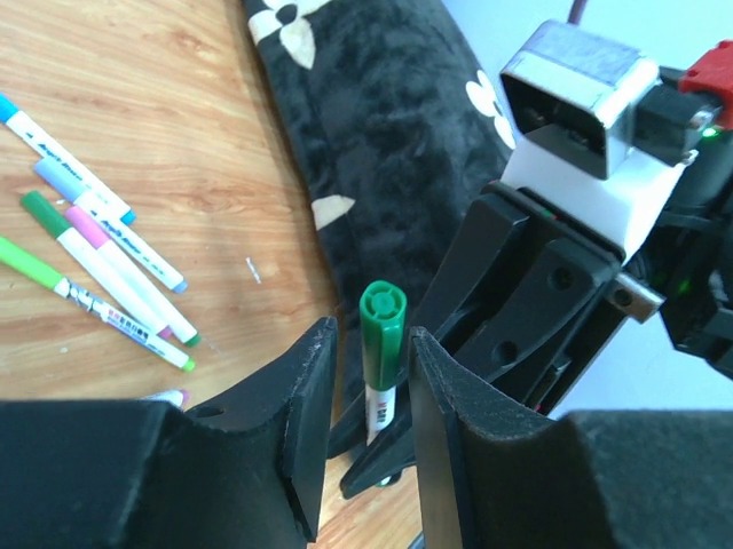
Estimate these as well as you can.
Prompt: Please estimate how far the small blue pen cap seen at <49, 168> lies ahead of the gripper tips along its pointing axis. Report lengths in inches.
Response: Roughly 6 in.

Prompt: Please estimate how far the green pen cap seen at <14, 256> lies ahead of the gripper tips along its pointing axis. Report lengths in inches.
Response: Roughly 3 in.

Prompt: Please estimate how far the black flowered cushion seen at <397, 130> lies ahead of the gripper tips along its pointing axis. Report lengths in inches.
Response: Roughly 13 in.

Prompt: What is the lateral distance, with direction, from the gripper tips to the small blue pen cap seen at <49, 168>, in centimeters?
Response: Roughly 22 cm to the left.

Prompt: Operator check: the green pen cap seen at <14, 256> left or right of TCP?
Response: The green pen cap seen at <14, 256>? left.

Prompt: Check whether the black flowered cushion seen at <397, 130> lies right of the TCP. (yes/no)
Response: Yes

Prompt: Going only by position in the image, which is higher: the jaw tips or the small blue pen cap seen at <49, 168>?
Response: The small blue pen cap seen at <49, 168> is higher in the image.

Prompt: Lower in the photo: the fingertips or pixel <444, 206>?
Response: In the photo, the fingertips appear lower than pixel <444, 206>.

